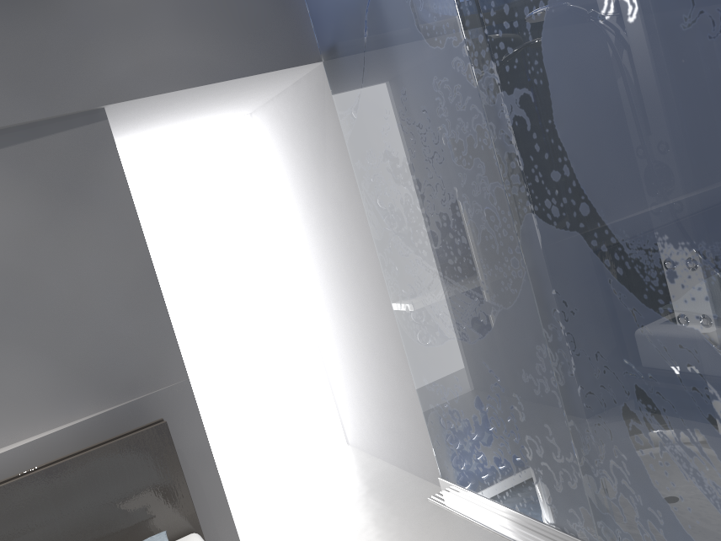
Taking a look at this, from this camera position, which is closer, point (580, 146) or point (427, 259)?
point (580, 146)

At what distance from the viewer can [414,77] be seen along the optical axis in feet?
8.60

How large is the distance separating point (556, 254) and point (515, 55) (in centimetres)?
58

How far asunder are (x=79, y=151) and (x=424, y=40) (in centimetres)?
134

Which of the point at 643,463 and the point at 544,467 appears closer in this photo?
the point at 643,463

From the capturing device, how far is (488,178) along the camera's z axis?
7.97 ft

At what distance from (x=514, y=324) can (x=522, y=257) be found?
295mm

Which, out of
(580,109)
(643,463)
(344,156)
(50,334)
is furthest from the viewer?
(344,156)

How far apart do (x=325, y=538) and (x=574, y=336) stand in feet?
5.37

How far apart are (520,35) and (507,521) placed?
6.18 feet

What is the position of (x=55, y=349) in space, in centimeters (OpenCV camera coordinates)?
(-113, 29, 273)

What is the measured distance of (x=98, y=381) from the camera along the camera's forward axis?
9.17 ft

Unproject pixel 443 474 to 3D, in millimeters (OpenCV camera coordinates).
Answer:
(371, 911, 3371)

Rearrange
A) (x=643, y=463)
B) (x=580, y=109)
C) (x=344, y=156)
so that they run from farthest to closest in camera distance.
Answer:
(x=344, y=156), (x=643, y=463), (x=580, y=109)

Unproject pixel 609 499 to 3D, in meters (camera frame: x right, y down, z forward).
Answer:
(0.77, 0.71, 2.35)

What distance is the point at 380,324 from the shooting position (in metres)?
3.53

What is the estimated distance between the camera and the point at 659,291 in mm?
1917

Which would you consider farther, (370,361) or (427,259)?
(370,361)

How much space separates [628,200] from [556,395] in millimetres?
806

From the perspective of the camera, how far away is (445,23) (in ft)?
7.81

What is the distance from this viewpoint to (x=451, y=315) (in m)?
2.90

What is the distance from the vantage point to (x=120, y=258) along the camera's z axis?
2835 mm

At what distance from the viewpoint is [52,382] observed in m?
2.72
